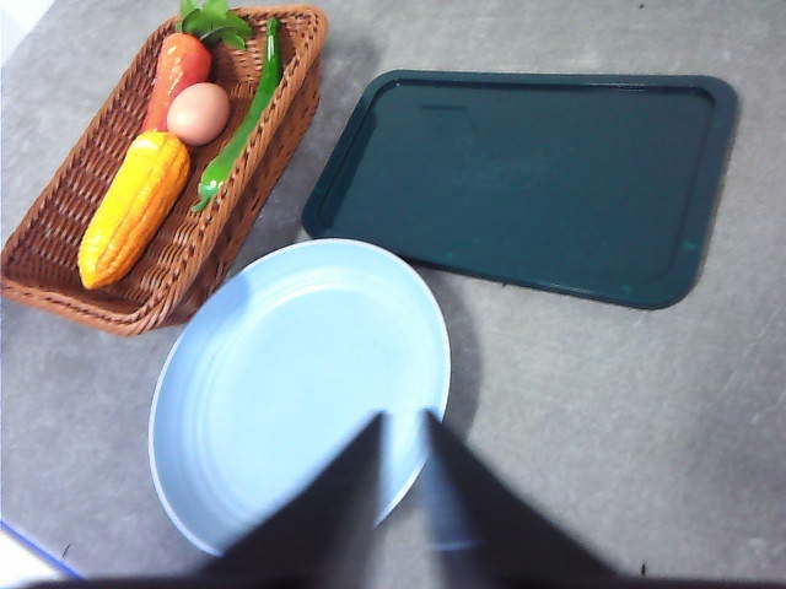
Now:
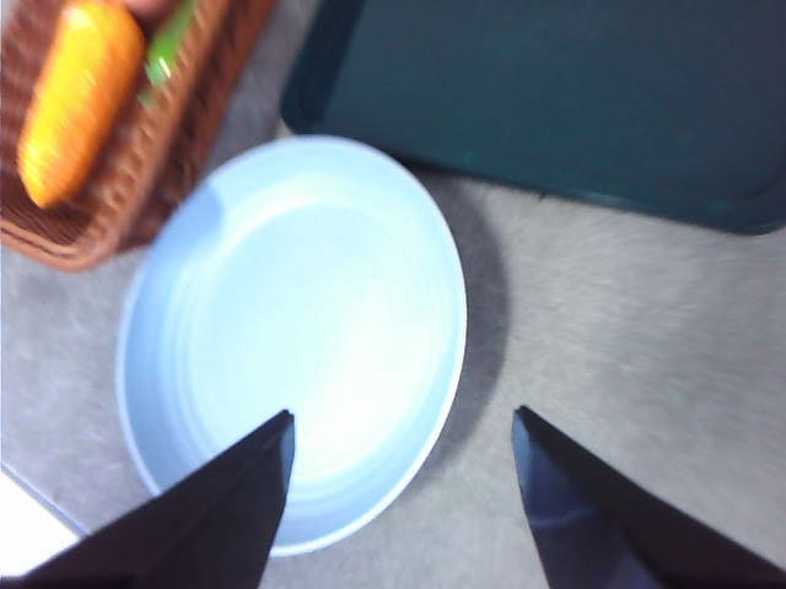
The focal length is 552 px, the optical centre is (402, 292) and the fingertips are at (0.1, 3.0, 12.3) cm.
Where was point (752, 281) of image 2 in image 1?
[654, 341]
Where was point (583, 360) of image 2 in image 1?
[538, 402]
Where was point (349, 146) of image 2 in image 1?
[360, 244]
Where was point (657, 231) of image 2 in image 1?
[588, 307]
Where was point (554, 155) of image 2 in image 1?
[512, 254]
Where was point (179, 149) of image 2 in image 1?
[220, 246]
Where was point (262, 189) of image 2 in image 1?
[284, 278]
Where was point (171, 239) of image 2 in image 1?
[204, 318]
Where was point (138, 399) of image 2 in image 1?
[165, 449]
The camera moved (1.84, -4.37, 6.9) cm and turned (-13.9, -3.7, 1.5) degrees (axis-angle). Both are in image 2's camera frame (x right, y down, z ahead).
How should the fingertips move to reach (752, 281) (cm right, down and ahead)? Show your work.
Match in image 1: (654, 341)
Lens distortion: small
Without the rotation = (654, 341) rotated by (13.9, 3.7, -1.5) degrees = (701, 198)
Disparity in y = 198 - 281 = -83 px
Pixels from centre = 198 - 292 = -94 px
Depth = (focal length × move down - pixels from centre × move ahead) / disparity = (552 × (-4.37) - (-94) × 6.9) / (-83) = (-2412.24 - (-648.6)) / (-83) = -1763.64 / (-83) = 21.2 cm
Right of the camera = (x - centre x) × depth / focal length = (752 - 402) × 21.2 / 552 = 13.4 cm
Down from the camera = (y - centre y) × depth / focal length = (281 - 292) × 21.2 / 552 = -0.4 cm
Offset = (right, down, depth) - fingertips = (13.4, -0.4, 21.2) - (0.1, 3.0, 12.3) = (13.3, -3.4, 8.9) cm
Between the fingers? no
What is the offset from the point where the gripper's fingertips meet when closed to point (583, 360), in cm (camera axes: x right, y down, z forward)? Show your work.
Match in image 1: (538, 402)
Lens distortion: small
Without the rotation = (538, 402) rotated by (13.9, 3.7, -1.5) degrees = (575, 263)
Disparity in y = 263 - 360 = -97 px
Pixels from centre = 263 - 292 = -29 px
Depth = (focal length × move down - pixels from centre × move ahead) / disparity = (552 × (-4.37) - (-29) × 6.9) / (-97) = (-2412.24 - (-200.1)) / (-97) = -2212.14 / (-97) = 22.8 cm
Right of the camera = (x - centre x) × depth / focal length = (583 - 402) × 22.8 / 552 = 7.5 cm
Down from the camera = (y - centre y) × depth / focal length = (360 - 292) × 22.8 / 552 = 2.8 cm
Offset = (right, down, depth) - fingertips = (7.5, 2.8, 22.8) - (0.1, 3.0, 12.3) = (7.4, -0.2, 10.5) cm
Between the fingers? no
